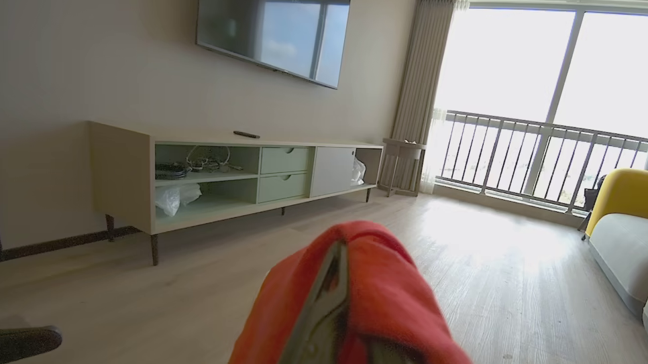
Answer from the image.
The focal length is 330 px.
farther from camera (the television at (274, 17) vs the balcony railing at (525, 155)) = balcony railing
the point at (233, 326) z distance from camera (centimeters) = 103
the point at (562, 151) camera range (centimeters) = 295
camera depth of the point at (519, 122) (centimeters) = 309
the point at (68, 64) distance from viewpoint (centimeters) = 127
